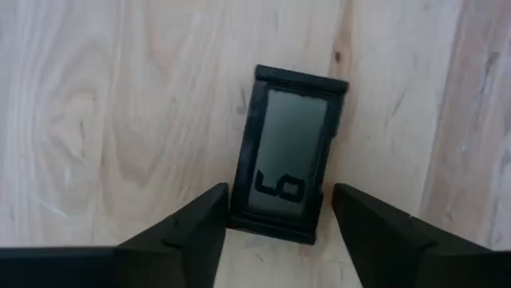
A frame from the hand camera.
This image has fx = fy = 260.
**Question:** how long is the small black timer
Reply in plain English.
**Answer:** Roughly 55 mm at its longest.

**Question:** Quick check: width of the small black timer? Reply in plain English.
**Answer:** About 29 mm, judging by the image.

